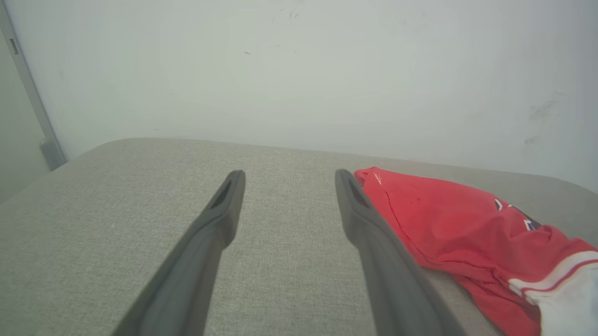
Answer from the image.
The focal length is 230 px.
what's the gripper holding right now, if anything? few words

Nothing, it's empty

How far is the surface at <437, 273> to the garment at <444, 219>? Give it in centimetres.

Approx. 5.8 cm

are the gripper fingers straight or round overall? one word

Straight

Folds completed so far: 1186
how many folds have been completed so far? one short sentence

1186 folds have been completed so far.

Distance to the surface at <475, 109> exceeds distance to the surface at <437, 273> by how much? Give it in centimetres.

Approx. 38.2 cm

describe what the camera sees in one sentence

A red piece of fabric with white and dark trim lies on the right of a grey surface in front of a pale wall, with two dark gripper fingers in the foreground.

